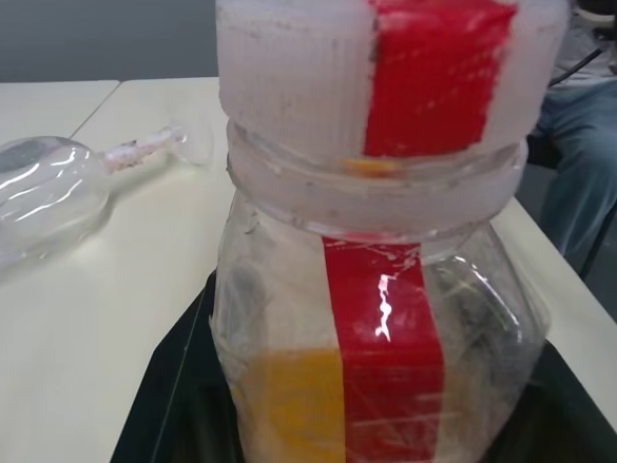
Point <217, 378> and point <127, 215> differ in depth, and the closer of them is point <217, 378>.
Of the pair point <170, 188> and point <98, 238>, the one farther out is point <170, 188>.
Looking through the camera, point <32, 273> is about 251 mm away.
